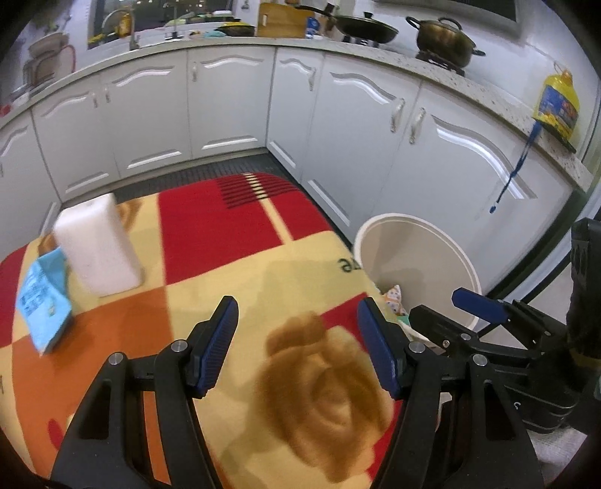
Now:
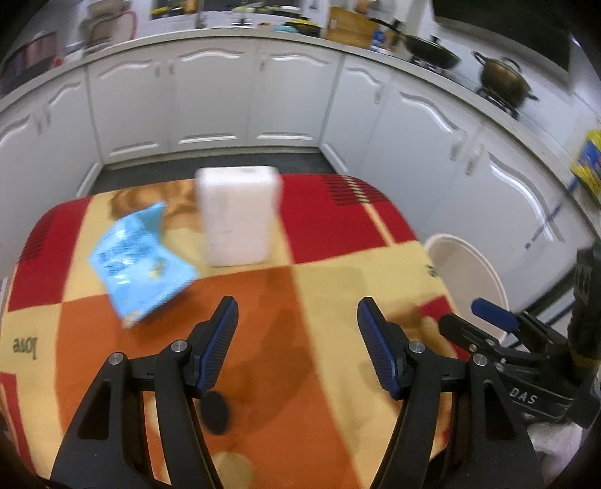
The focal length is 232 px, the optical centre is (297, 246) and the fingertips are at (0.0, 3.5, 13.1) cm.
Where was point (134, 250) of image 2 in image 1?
[40, 291]
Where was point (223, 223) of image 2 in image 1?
[83, 258]
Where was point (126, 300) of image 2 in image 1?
[38, 336]
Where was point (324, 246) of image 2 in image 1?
[203, 258]
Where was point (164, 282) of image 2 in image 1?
[56, 318]
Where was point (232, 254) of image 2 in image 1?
[105, 284]
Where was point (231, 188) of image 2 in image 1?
[74, 225]
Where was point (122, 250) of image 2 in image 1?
[33, 292]
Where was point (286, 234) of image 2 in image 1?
[163, 253]
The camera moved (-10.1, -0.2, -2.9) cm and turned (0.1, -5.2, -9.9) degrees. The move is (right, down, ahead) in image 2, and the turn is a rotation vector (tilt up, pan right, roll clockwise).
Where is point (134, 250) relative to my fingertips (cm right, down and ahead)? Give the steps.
Same point in image 1: (40, 291)
Lens distortion: too large to triangulate
Estimated depth: about 15.9 cm
Right of the camera: about -13.7 cm
Down from the camera: about 0.4 cm
From the fingertips = (right, down, depth) - fingertips = (-13.7, 0.4, 15.9) - (0.0, 3.5, 13.1) = (-13.7, -3.1, 2.8) cm
Would closing now pinch that exact spot? no
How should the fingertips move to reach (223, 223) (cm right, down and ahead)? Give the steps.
Same point in image 1: (83, 258)
Lens distortion: too large to triangulate
Estimated depth: about 16.6 cm
Right of the camera: about -5.5 cm
Down from the camera: about -1.6 cm
From the fingertips = (right, down, depth) - fingertips = (-5.5, -1.6, 16.6) - (0.0, 3.5, 13.1) = (-5.5, -5.1, 3.5) cm
Would closing now pinch that exact spot? no
